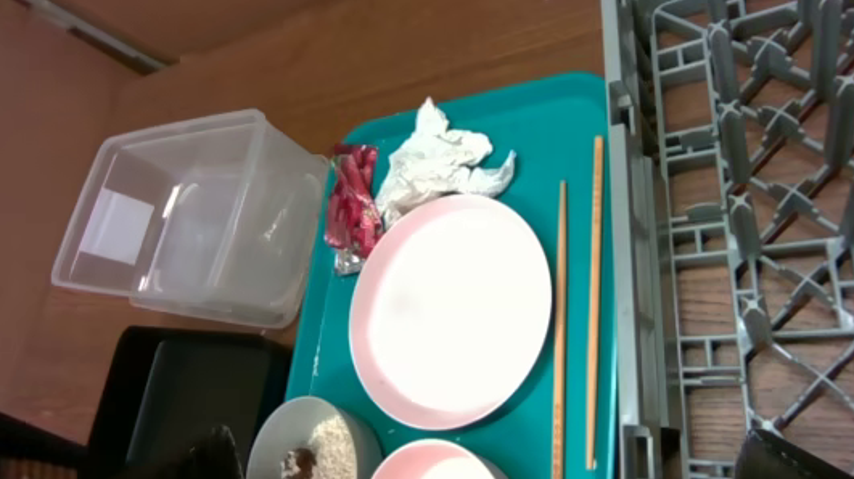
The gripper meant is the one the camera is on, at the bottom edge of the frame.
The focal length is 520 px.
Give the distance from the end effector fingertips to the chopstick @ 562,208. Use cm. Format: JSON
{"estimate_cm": 32.0}
